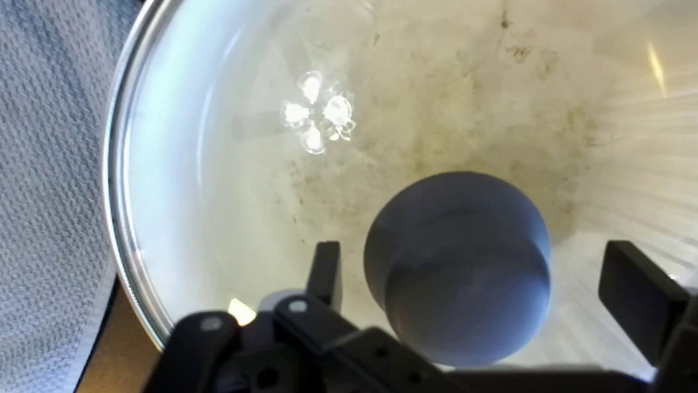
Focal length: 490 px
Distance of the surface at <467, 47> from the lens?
About 0.237 metres.

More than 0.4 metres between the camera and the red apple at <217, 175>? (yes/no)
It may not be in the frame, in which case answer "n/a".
n/a

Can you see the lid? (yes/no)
Yes.

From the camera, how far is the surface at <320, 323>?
About 0.109 metres.

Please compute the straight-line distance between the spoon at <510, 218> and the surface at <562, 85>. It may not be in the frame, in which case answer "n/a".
n/a

